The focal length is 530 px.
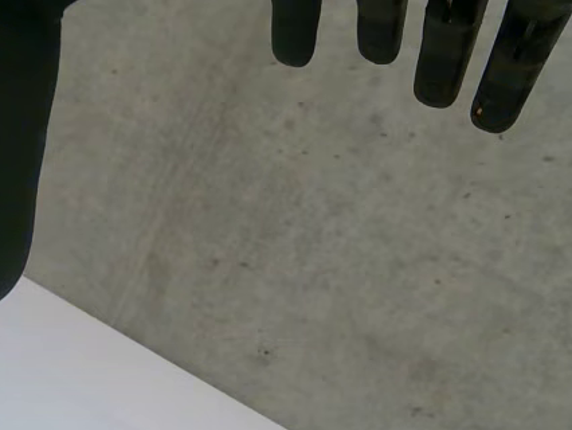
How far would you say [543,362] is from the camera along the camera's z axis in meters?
0.621

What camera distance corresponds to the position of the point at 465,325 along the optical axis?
637mm

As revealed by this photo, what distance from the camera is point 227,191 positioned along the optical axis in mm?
688

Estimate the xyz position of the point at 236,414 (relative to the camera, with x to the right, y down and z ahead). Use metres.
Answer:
(-0.063, 0.256, 0.664)

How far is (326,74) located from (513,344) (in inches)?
15.55

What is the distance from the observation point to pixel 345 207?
660mm

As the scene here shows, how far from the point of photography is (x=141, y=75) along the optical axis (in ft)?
2.313

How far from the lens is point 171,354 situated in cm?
71.0

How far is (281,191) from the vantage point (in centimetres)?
67.4

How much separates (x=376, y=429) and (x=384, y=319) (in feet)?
0.473

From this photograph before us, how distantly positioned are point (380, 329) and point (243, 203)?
9.28 inches

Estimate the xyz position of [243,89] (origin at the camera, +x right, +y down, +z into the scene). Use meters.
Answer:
(-0.054, -0.158, 0.679)

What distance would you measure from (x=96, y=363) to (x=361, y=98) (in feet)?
1.493

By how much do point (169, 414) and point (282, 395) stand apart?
152 mm

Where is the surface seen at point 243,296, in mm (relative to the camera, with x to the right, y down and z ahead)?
(-56, 107, 689)

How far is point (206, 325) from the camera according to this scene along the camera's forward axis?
701mm

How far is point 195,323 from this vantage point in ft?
2.309

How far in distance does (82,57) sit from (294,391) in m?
0.530
